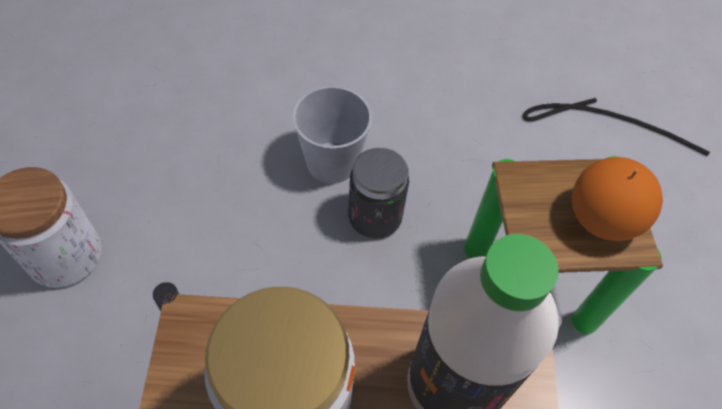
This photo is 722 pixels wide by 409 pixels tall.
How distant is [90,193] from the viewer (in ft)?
2.627

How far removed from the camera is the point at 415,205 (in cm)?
81.2

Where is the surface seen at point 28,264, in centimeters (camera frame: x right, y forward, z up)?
(-34.7, 68.1, -6.3)

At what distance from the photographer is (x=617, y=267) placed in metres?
0.595

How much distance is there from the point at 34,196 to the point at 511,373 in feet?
1.740

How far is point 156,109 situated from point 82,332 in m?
0.313

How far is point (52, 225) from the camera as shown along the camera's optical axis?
65.0cm

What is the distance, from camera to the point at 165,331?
43.0cm

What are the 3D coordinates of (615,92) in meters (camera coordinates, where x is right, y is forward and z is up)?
(0.355, 0.922, 0.156)

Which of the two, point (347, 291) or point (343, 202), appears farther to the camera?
point (343, 202)

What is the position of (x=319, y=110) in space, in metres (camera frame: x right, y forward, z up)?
(-0.051, 0.803, 0.115)

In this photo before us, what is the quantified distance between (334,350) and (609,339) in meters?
0.503

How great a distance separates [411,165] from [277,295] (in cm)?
52.3

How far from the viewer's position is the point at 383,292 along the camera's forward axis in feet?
2.461

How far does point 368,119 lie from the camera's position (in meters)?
0.764

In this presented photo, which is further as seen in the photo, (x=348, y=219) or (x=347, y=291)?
(x=348, y=219)

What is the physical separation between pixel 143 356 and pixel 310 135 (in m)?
0.324

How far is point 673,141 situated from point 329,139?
0.457m

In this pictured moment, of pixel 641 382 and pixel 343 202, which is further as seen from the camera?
pixel 343 202

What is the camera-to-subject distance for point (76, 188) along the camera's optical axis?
804mm

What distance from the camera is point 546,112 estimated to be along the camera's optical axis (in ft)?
2.920
